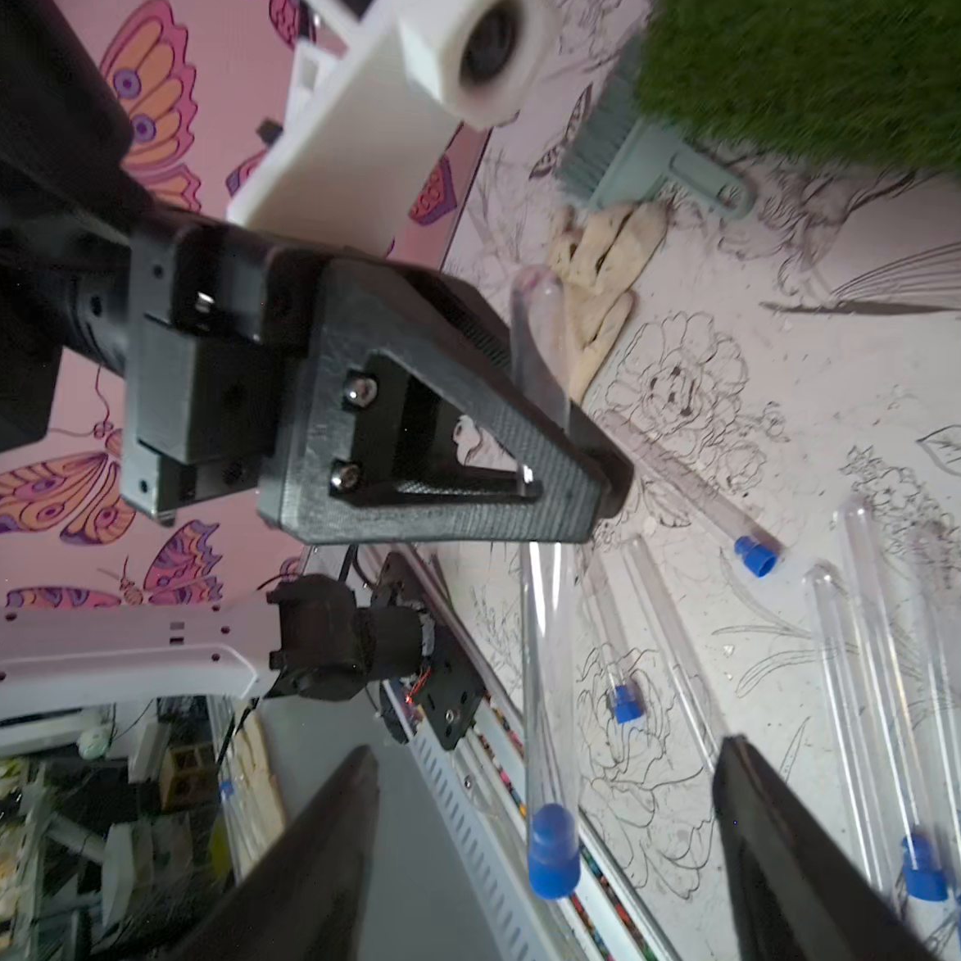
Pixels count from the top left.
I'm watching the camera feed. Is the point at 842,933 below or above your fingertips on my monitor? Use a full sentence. The point at 842,933 appears below the fingertips in the frame.
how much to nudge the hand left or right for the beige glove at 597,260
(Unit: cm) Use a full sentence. In the left-right direction, the beige glove at 597,260 is displaced from the claw by 3.4 cm right.
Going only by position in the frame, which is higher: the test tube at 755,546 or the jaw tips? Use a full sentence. In the frame, the test tube at 755,546 appears higher than the jaw tips.
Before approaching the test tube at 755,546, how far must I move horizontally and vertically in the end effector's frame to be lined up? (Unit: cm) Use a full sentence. The alignment correction needed for the test tube at 755,546 in the gripper's frame is 11.2 cm right and 8.7 cm down.
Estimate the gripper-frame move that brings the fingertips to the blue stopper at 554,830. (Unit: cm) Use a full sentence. In the end effector's own frame, reaching the blue stopper at 554,830 takes a move of 0.1 cm right, 6.4 cm down and 3.2 cm forward.
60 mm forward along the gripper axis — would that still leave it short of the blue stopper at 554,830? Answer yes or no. No
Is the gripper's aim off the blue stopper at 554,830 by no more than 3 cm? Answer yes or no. No
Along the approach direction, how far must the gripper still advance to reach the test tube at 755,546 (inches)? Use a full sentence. Along where the gripper points, the separation between its tips and the test tube at 755,546 is 7.6 in.
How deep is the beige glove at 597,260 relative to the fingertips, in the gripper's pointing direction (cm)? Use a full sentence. The forward offset of the beige glove at 597,260 from the gripper's fingertips along the gripper's axis is 37.9 cm.
